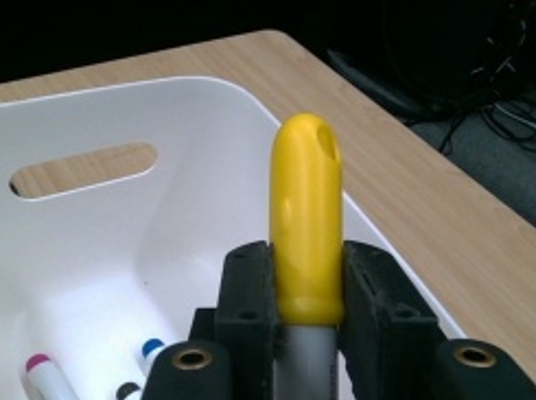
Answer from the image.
Does a 4 cm opening suffice to grasp the yellow cap across its width? (Y/N)
Answer: Y
For this image, determine the depth of the yellow cap.
Answer: 10.4 cm
